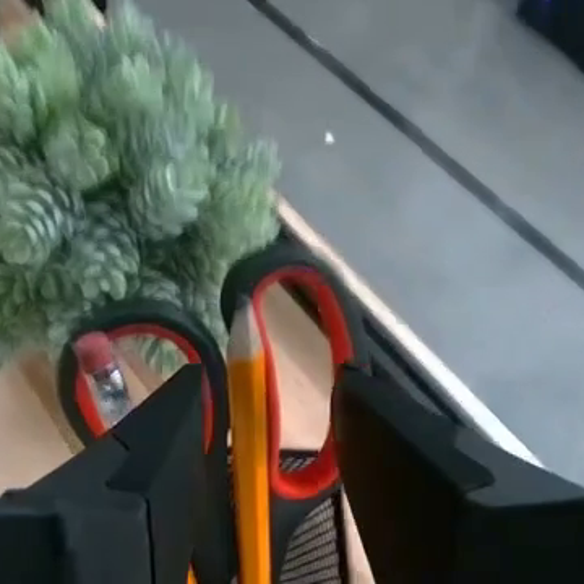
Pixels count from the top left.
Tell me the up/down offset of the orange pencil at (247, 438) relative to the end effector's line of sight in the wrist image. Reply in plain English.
The orange pencil at (247, 438) is 14 mm down.
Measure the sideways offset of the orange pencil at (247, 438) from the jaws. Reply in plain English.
Roughly 6 mm left.
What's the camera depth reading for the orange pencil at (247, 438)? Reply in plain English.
Estimated at 116 mm.
